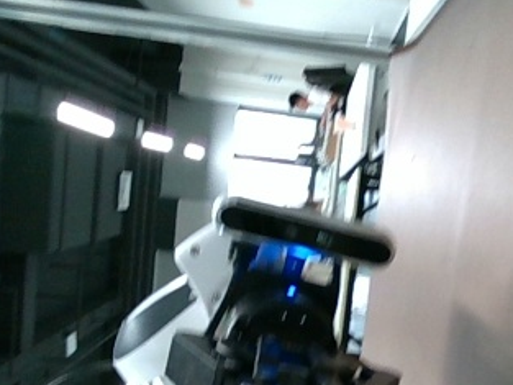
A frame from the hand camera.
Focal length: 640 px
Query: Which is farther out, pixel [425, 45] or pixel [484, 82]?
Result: Pixel [425, 45]
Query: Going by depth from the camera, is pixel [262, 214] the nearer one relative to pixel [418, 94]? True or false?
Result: True
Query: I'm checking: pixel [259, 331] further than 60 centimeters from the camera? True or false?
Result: False
